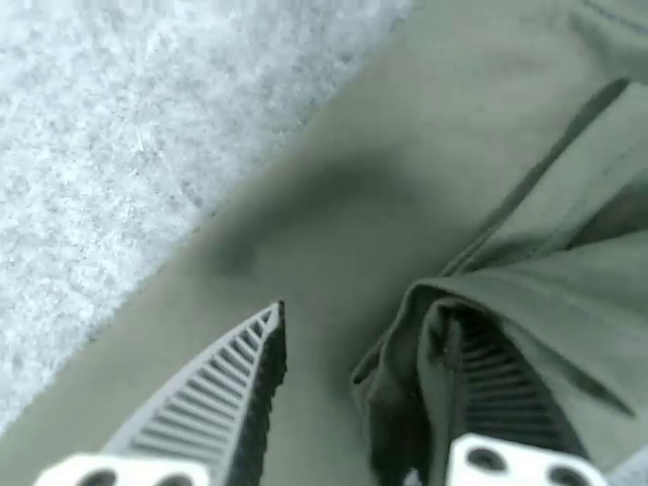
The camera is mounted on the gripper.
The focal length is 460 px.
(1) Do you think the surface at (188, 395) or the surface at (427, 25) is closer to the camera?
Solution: the surface at (188, 395)
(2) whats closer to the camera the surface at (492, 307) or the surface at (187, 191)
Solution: the surface at (492, 307)
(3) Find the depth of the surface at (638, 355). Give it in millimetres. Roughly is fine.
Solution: 111 millimeters
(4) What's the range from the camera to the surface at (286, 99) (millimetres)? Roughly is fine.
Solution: 153 millimeters
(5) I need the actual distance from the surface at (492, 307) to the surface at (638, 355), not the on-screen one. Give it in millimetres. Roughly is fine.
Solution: 37 millimeters
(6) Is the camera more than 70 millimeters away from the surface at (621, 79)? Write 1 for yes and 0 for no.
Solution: 1
